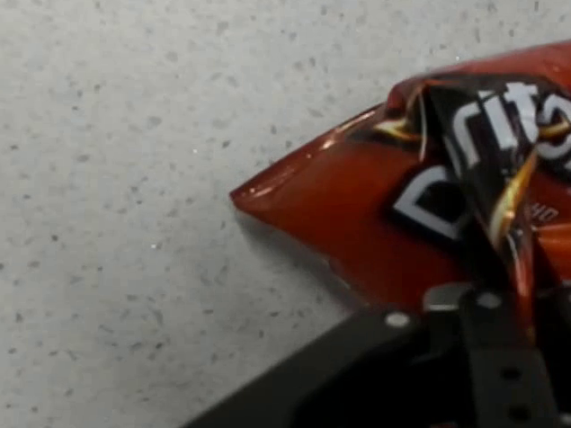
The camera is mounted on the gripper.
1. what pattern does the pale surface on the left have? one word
Speckled
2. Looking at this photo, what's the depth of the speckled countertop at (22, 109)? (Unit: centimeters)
20.7 centimetres
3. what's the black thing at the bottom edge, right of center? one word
Gripper
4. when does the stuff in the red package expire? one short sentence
Can't tell, no expiry date is visible in the photo.
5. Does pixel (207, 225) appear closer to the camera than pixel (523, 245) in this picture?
nope
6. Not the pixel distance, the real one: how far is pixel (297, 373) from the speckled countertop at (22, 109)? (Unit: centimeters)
14.1 centimetres
